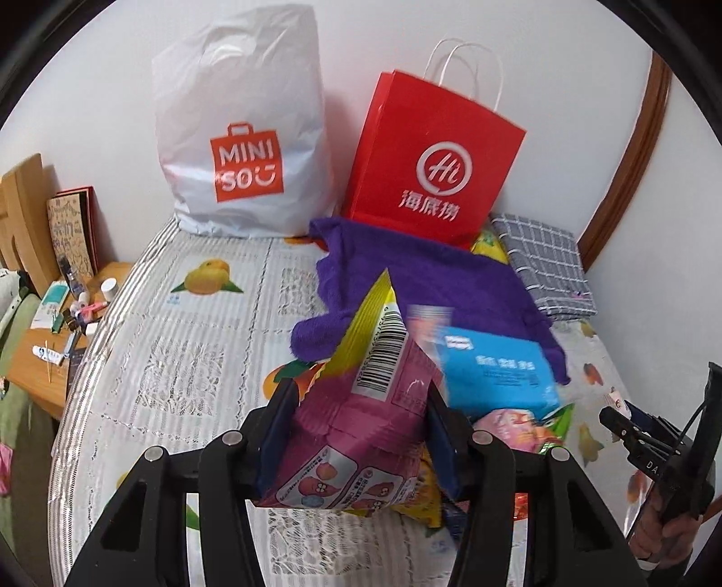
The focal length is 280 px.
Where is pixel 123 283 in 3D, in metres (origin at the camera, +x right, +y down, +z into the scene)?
(-0.283, -0.038, 0.249)

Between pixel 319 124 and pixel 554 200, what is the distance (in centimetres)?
58.1

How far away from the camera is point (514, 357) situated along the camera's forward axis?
242 millimetres

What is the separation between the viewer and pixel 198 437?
0.570 ft

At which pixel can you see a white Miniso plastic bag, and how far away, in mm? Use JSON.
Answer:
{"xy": [244, 136], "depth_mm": 254}

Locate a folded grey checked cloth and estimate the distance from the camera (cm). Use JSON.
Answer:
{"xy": [546, 267], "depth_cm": 49.3}

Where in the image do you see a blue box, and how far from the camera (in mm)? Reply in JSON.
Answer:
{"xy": [497, 370], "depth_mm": 223}

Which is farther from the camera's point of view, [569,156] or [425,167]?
[569,156]

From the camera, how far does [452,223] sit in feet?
1.358

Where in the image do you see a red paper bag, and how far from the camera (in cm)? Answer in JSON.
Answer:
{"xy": [433, 154], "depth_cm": 32.8}

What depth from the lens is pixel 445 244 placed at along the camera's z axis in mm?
428

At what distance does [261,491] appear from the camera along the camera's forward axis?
6.0cm

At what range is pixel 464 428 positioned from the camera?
0.252 ft

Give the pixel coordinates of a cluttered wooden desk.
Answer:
(50, 343)

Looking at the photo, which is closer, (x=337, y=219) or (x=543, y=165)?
(x=337, y=219)

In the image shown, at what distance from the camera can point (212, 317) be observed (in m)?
0.257

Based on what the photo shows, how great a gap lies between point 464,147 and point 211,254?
375 millimetres

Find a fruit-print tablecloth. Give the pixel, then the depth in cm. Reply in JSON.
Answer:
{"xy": [190, 343], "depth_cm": 22.8}

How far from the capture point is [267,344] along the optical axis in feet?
0.834

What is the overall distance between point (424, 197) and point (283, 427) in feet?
1.264

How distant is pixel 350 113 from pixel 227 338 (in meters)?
0.388

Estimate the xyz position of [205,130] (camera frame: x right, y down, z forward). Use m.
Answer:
(-0.178, -0.217, 0.239)
